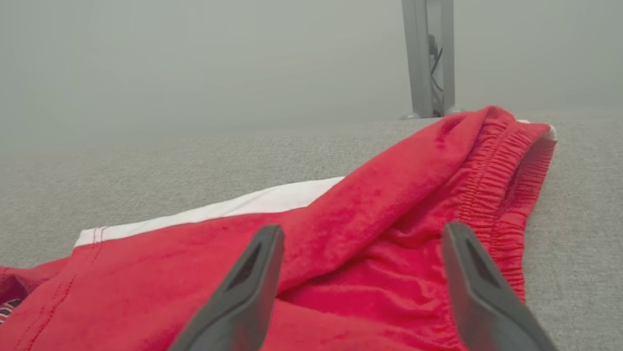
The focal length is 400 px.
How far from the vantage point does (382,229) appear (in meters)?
0.189

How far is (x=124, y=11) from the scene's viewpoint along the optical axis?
689 millimetres

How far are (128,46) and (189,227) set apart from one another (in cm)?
59.3

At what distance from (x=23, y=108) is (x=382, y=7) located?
735mm

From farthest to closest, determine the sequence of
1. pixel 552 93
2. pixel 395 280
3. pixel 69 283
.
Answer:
1. pixel 552 93
2. pixel 69 283
3. pixel 395 280

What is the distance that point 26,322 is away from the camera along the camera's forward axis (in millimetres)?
187

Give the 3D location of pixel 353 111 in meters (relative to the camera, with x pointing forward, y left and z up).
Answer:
(0.680, -0.072, 0.108)

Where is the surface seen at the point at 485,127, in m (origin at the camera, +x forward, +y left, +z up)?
(0.200, -0.091, 0.025)

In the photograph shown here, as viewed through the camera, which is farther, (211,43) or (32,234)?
(211,43)

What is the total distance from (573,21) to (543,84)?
95 mm

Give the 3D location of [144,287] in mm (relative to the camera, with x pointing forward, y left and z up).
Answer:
(203, 81, -55)

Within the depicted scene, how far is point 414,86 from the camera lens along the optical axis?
63.8 cm

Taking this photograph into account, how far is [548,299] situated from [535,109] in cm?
53.4

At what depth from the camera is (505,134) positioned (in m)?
0.195

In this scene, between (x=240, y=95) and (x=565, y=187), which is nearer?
(x=565, y=187)

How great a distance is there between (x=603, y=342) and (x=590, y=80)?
552mm

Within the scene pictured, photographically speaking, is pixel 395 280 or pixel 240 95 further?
pixel 240 95

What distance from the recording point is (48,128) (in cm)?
87.0

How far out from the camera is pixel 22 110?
0.861 metres

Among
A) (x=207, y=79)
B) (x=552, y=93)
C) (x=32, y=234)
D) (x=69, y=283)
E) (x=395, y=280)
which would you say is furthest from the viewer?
(x=207, y=79)

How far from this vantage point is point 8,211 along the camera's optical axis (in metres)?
0.381

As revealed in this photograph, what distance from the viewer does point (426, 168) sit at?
0.193 meters

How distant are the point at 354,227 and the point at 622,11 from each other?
557mm
